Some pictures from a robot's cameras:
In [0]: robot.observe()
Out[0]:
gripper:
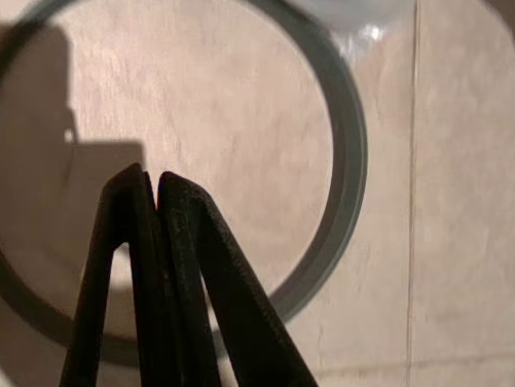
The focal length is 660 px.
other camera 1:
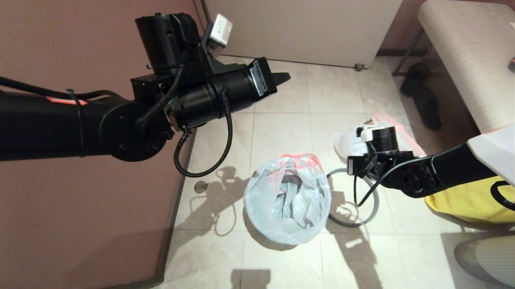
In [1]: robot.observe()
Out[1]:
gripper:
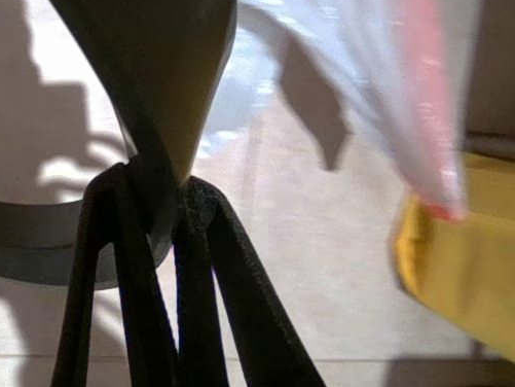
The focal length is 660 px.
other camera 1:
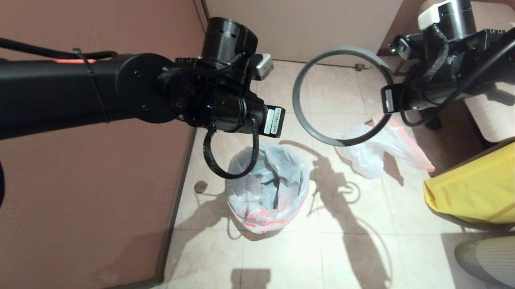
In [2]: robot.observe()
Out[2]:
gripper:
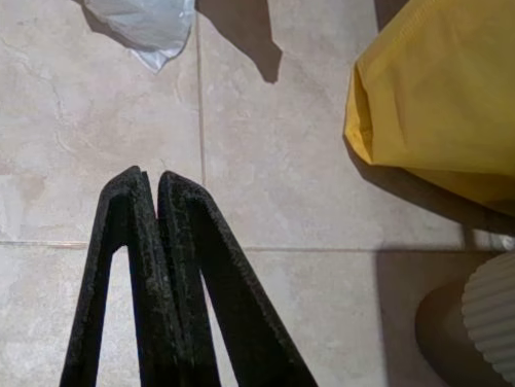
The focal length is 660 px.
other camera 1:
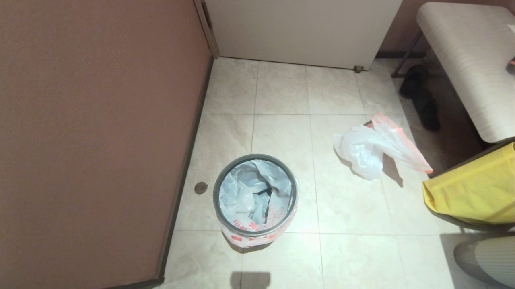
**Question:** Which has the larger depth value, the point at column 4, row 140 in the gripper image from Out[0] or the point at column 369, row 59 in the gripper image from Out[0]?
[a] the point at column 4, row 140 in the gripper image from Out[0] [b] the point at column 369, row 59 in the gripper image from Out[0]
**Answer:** [b] the point at column 369, row 59 in the gripper image from Out[0]

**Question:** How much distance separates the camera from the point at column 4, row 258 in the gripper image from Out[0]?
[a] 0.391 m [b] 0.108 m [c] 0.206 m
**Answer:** [a] 0.391 m

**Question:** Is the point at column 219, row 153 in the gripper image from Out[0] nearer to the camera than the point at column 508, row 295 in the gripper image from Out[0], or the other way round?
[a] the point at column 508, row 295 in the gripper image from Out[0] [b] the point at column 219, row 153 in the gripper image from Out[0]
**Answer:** [b] the point at column 219, row 153 in the gripper image from Out[0]

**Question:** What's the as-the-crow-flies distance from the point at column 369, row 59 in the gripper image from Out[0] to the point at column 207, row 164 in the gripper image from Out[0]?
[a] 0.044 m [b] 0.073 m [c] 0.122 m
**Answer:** [c] 0.122 m

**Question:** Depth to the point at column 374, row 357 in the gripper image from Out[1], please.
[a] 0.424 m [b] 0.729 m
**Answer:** [b] 0.729 m

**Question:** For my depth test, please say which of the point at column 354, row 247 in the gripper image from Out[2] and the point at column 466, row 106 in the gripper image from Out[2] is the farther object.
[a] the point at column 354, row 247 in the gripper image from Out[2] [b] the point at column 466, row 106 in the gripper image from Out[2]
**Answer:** [a] the point at column 354, row 247 in the gripper image from Out[2]

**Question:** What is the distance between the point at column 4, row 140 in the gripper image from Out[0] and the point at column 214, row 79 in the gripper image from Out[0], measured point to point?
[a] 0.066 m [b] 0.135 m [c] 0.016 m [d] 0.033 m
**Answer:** [b] 0.135 m

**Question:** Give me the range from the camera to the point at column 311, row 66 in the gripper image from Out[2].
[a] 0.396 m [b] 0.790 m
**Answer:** [b] 0.790 m

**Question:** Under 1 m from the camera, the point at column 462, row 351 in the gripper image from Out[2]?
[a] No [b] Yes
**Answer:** [b] Yes

